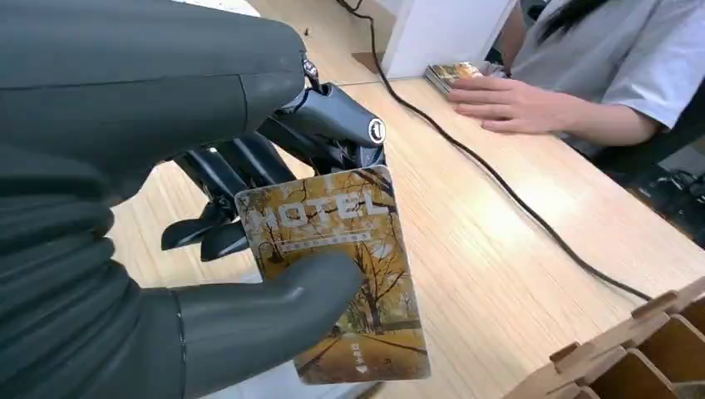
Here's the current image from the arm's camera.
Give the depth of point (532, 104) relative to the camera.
25.1 inches

